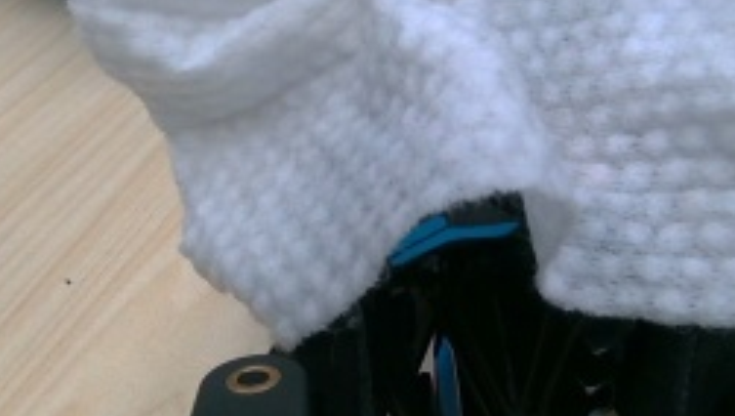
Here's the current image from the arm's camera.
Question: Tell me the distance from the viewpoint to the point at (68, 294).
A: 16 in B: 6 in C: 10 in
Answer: B

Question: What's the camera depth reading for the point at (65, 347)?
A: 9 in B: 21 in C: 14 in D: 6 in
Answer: D

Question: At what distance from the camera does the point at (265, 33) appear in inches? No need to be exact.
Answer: 3 in

